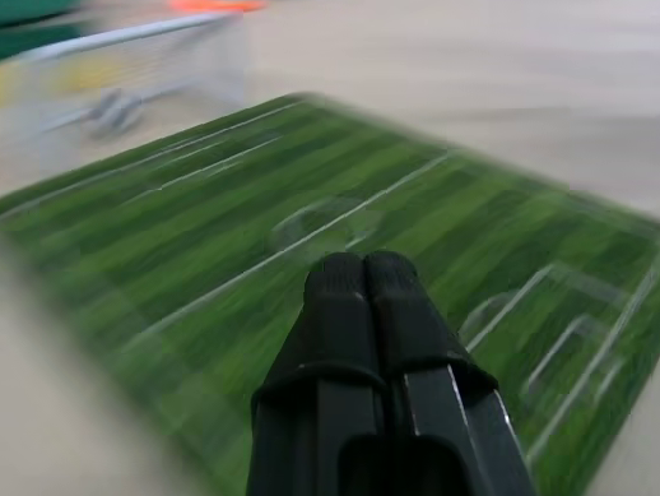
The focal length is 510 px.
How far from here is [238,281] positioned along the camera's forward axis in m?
0.17

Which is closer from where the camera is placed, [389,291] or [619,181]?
[389,291]

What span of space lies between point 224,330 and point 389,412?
0.330 ft

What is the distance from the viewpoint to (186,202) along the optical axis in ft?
0.71

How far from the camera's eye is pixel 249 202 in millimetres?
216

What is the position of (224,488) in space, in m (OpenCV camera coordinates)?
(-0.024, 0.056, 0.116)

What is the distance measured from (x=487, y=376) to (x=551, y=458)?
74 mm

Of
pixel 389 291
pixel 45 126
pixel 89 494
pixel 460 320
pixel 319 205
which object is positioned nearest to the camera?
pixel 389 291

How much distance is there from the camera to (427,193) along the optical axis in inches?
8.65

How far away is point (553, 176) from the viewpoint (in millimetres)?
232

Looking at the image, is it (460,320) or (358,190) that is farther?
(358,190)

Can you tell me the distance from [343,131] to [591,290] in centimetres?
15.2

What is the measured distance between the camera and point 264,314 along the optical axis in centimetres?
16.1

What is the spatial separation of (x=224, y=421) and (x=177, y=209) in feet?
0.35

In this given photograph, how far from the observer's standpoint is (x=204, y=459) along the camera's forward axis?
121 millimetres

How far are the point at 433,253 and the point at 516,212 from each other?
0.153ft

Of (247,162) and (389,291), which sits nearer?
(389,291)

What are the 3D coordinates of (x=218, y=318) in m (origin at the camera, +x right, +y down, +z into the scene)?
(-0.035, 0.022, 0.159)

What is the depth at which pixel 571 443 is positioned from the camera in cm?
12.4

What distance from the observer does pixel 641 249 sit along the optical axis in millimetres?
186

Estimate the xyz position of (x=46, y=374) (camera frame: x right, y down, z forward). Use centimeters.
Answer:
(-8.1, 3.6, 14.1)

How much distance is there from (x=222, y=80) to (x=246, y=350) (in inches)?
9.38

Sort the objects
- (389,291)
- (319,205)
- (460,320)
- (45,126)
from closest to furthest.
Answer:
1. (389,291)
2. (460,320)
3. (319,205)
4. (45,126)
